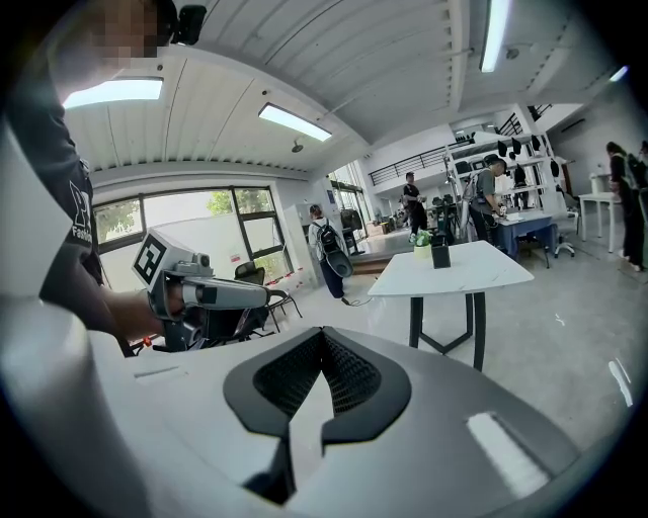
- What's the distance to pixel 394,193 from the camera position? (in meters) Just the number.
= 5.562
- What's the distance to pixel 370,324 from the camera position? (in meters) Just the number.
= 1.606
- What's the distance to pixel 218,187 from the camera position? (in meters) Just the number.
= 2.506
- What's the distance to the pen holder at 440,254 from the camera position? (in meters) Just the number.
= 0.668
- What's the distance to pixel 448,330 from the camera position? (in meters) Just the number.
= 1.041
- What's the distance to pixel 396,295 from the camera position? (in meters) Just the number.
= 0.607
